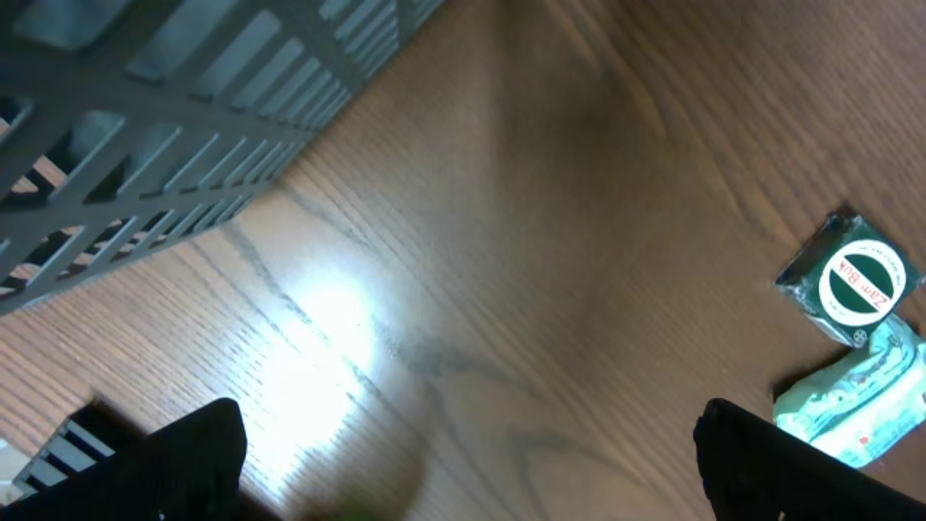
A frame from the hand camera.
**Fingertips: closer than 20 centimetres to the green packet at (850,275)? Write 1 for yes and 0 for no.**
0

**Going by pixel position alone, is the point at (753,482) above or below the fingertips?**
below

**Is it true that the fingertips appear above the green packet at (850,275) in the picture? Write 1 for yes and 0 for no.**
0

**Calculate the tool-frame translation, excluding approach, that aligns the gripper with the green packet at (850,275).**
right: 24.5 centimetres and down: 6.7 centimetres

